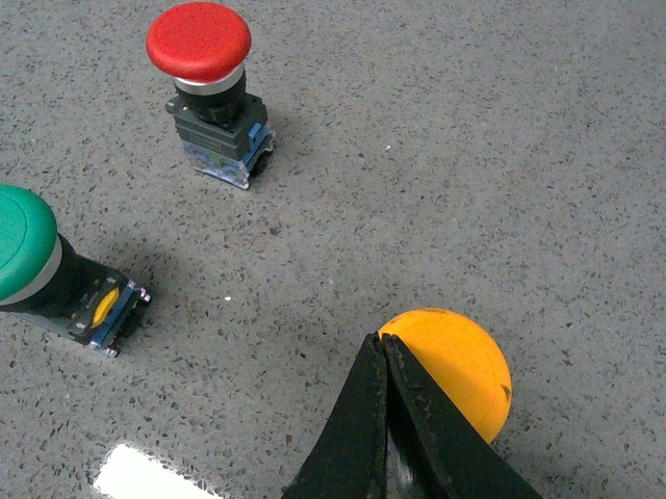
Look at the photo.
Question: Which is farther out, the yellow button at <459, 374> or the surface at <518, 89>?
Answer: the surface at <518, 89>

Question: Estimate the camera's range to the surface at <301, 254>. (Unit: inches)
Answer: 8.1 in

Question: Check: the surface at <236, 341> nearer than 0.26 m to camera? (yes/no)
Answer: yes

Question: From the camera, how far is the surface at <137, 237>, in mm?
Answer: 205 mm

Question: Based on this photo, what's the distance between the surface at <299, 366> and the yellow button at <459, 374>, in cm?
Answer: 9.3 cm

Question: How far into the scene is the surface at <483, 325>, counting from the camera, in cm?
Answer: 19.5 cm

